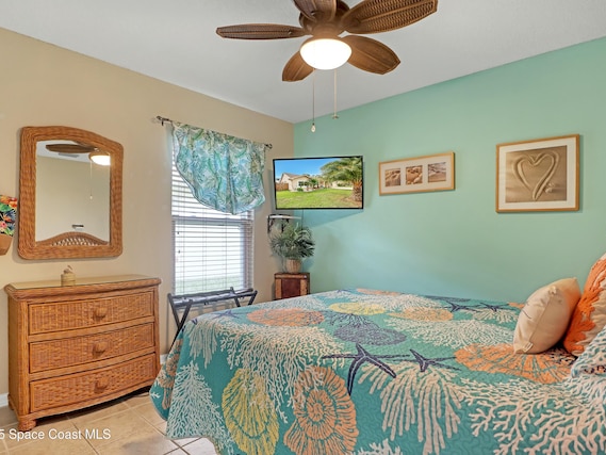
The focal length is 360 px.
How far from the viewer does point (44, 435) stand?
2.18 metres

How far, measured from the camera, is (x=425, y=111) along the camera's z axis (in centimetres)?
347

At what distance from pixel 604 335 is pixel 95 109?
3.41 meters

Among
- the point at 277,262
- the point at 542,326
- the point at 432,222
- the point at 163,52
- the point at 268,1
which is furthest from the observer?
the point at 277,262

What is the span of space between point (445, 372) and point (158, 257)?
2.76 m

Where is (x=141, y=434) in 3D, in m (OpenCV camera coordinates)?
(-0.98, 1.25, 2.21)

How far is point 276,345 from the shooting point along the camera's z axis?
1605mm

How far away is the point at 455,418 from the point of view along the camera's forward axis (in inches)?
42.4

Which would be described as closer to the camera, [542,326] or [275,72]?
[542,326]

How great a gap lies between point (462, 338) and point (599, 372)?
578mm

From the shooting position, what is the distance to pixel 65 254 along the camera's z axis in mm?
2743

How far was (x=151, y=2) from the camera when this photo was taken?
2.19 metres

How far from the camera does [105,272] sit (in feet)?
9.73

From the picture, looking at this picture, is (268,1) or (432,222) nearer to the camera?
(268,1)

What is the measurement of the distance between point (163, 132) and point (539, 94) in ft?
10.5

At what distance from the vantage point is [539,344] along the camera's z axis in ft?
4.63

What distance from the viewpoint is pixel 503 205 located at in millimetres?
2993

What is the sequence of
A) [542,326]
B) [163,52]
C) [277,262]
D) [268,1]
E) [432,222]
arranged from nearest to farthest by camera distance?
[542,326] < [268,1] < [163,52] < [432,222] < [277,262]

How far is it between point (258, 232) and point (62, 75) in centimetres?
228

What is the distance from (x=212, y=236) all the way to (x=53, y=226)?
142 centimetres

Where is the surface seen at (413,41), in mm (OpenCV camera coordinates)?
(800, -1346, 2617)

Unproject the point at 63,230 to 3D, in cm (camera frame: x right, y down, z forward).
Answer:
(-180, 2, 275)

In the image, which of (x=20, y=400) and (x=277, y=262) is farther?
(x=277, y=262)
